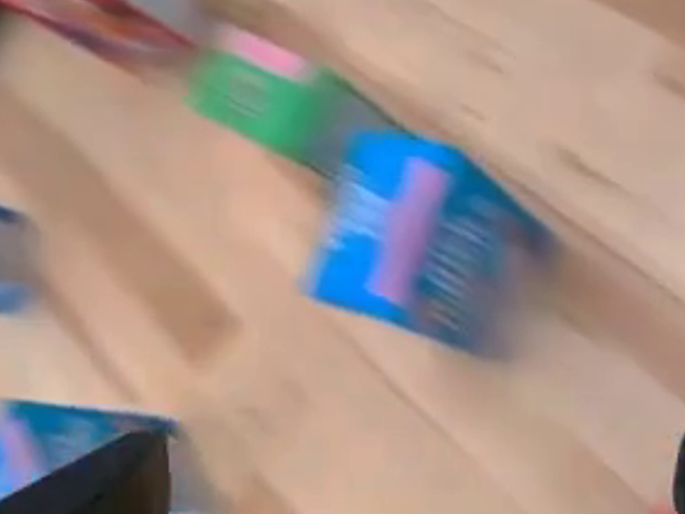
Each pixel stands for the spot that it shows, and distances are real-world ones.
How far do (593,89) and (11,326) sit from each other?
1.523 ft

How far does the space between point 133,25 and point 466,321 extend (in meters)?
0.33

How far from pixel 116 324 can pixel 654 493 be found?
1.223 ft

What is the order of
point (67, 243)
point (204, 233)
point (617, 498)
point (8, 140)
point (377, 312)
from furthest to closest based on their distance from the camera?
point (8, 140) → point (67, 243) → point (204, 233) → point (617, 498) → point (377, 312)

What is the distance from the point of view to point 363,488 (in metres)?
0.42

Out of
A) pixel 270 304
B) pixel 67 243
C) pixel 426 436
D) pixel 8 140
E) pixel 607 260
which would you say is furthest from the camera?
pixel 8 140

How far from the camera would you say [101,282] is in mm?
574

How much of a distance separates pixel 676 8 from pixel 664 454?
0.706ft

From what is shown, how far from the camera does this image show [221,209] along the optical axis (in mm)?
529

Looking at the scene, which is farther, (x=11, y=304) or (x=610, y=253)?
(x=11, y=304)

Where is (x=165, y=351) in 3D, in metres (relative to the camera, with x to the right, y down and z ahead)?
(-0.118, 0.064, 0.527)

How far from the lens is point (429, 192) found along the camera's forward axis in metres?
0.30

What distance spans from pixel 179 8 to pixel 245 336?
233 mm

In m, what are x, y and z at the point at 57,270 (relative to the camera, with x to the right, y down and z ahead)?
(-0.217, 0.011, 0.605)

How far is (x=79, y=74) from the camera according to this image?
64.5cm

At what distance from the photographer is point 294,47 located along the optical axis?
526mm

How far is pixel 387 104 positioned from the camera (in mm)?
476

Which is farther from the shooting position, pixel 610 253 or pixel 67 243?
pixel 67 243

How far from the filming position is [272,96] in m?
0.36

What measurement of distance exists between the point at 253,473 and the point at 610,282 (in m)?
0.23

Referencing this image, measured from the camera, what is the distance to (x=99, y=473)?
86 mm

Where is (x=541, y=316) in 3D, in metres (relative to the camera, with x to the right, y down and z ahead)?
(0.099, 0.030, 0.391)

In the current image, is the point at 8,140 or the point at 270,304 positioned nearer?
the point at 270,304
